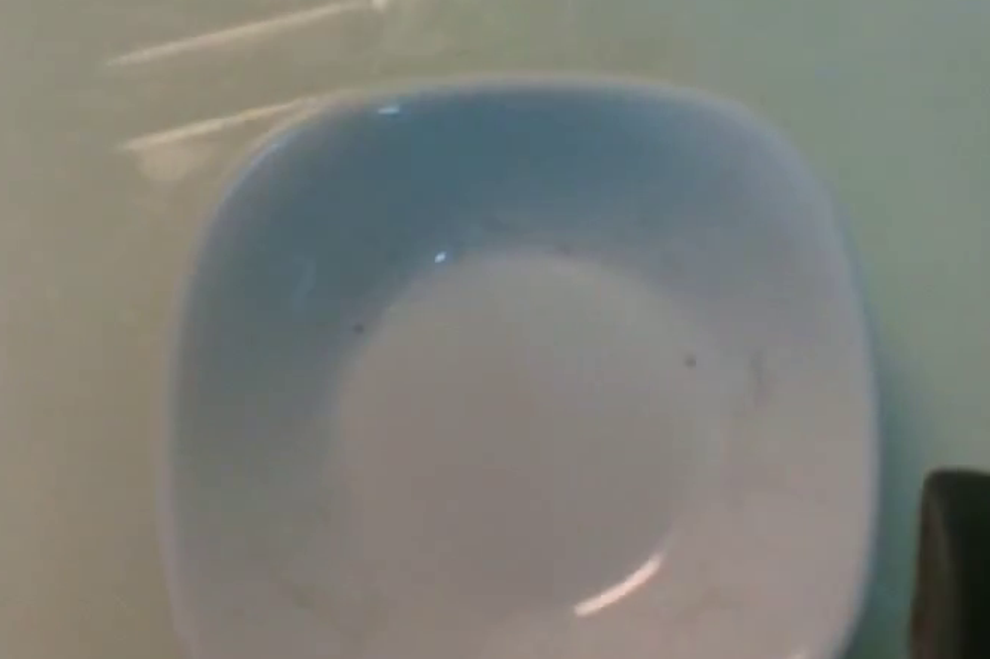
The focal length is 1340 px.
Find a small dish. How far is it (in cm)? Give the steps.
Location: (523, 448)
Endpoints: (169, 402), (874, 402)
Size in the image = 874 - 169 = 705 px
Physical size: about 12.7 cm
Distance = focal length * physical size / size in the image = 1340 * 12.7 / 705 = 24.1 cm
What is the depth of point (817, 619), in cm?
23.4
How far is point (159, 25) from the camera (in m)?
0.276
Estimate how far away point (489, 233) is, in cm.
25.7
